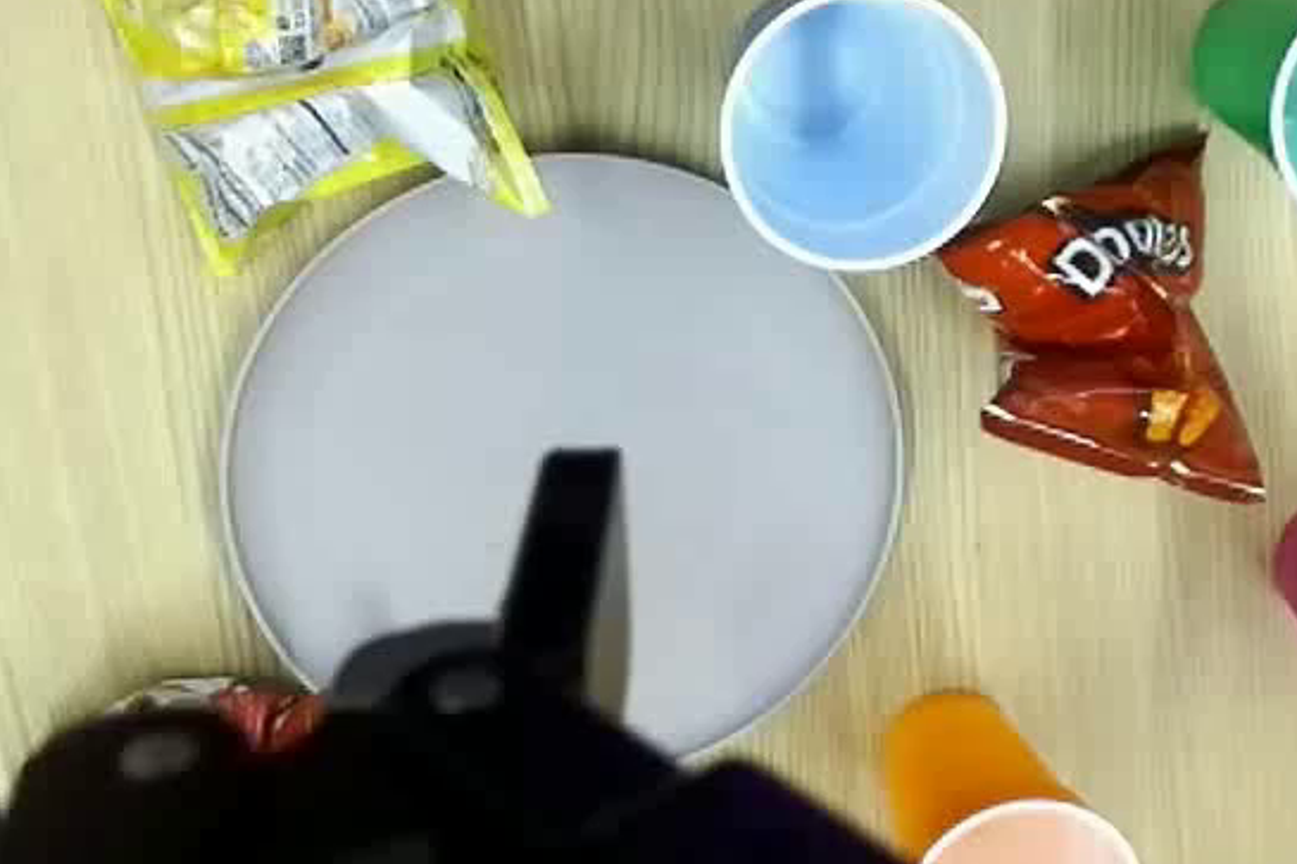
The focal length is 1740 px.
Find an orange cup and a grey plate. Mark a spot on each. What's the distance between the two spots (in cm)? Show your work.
Orange cup: at (969, 777), depth ≈ 68.1 cm
Grey plate: at (481, 336), depth ≈ 67.5 cm
Offset across the image ≈ 25.6 cm
Depth offset = 68.1 - 67.5 = 0.6 cm
Total distance = √(offset across the image² + depth offset²) = √(25.6² + 0.6²) = 25.6 cm
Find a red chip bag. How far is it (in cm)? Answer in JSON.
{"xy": [1086, 270], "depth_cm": 65.6}
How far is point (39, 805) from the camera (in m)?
0.104
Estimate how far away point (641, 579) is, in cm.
71.2
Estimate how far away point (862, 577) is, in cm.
72.5
